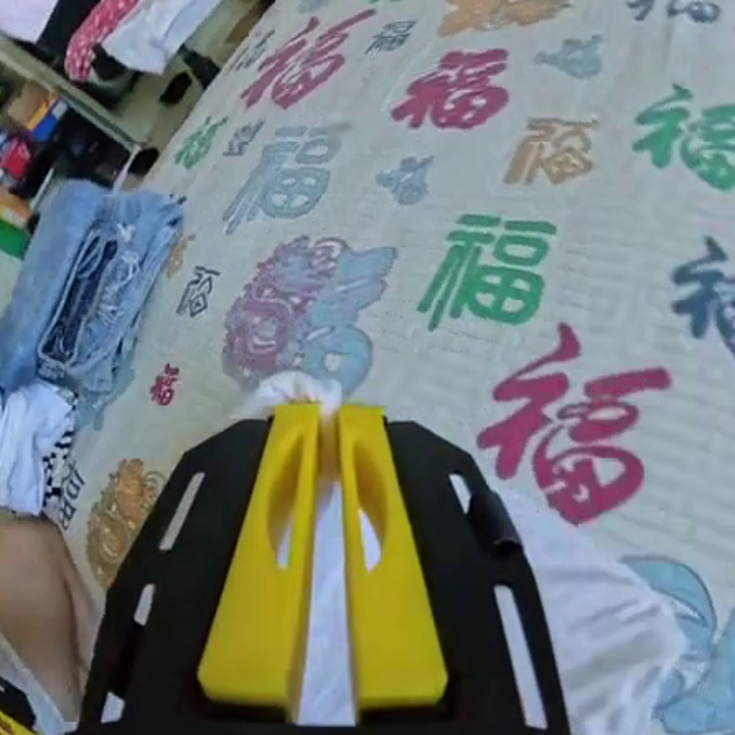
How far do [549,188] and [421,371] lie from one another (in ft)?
0.664

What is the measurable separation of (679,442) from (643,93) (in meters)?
0.335

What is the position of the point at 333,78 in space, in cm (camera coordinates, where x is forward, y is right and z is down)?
(62.0, -4.3, -43.2)

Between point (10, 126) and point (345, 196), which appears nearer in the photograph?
point (345, 196)

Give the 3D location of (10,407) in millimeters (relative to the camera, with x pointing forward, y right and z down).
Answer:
(552, -523, 47)

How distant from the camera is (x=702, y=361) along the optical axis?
27.8 cm

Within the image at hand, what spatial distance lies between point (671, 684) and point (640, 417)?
7.17 inches

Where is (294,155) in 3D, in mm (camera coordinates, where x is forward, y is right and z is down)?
(590, -95, -288)

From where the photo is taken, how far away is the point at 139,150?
7.076 feet

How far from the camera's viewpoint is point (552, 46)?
442 millimetres

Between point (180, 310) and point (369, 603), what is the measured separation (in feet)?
1.936

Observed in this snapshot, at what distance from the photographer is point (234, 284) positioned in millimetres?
549

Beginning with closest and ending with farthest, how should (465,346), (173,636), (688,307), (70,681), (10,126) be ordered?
(173,636) < (688,307) < (465,346) < (70,681) < (10,126)

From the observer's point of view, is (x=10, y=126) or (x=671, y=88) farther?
(x=10, y=126)

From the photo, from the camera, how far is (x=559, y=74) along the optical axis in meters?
0.424

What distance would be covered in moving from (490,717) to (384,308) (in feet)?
1.281

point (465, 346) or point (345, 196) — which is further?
point (345, 196)

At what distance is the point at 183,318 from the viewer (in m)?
0.578

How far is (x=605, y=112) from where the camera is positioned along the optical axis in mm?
381

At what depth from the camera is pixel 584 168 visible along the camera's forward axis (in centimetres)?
37.4

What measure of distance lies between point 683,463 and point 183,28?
153.5 centimetres

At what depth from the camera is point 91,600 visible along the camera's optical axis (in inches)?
20.20

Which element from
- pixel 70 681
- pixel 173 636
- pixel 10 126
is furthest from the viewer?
pixel 10 126
